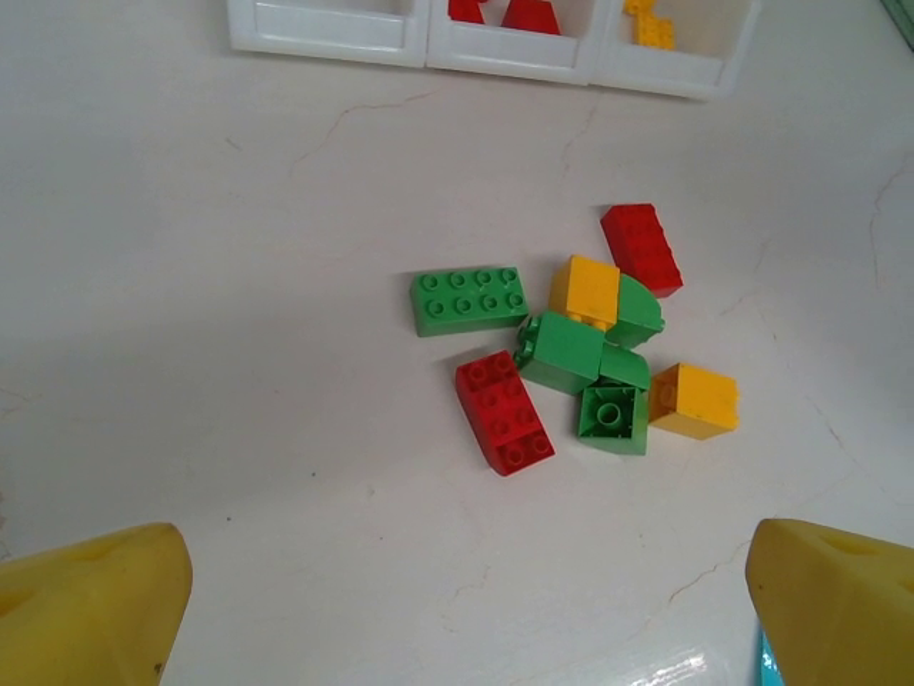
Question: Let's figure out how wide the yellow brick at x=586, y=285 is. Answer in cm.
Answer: Approximately 4.2 cm.

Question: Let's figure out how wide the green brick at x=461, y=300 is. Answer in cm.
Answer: Approximately 3.5 cm.

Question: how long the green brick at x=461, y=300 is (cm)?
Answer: About 6.4 cm, I think.

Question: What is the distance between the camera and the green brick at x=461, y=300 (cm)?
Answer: The depth is 31.4 cm.

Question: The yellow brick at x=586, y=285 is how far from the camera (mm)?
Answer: Around 328 mm.

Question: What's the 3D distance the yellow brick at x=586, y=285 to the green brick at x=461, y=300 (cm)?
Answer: About 7.4 cm, straight-line.

